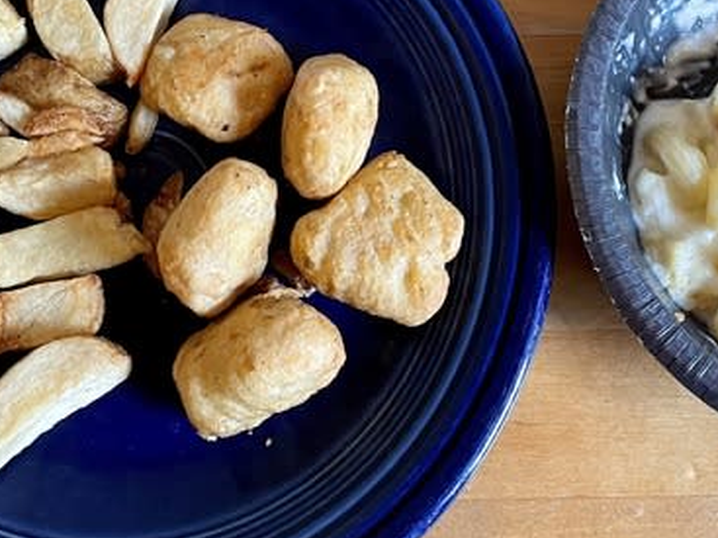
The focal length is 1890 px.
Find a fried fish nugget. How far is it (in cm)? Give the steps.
Pixel: (382, 243)
Opposite edges: (294, 261), (462, 225)
Span in pixels = sqrt((462 - 294)^2 + (261 - 225)^2) = 172 px
True span ≈ 4.9 cm
Distance from the camera = focal length * true span / span in pixels = 1890 * 4.9 / 172 = 53.8 cm
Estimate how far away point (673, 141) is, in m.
0.564
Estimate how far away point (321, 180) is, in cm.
54.8
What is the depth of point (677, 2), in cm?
58.0
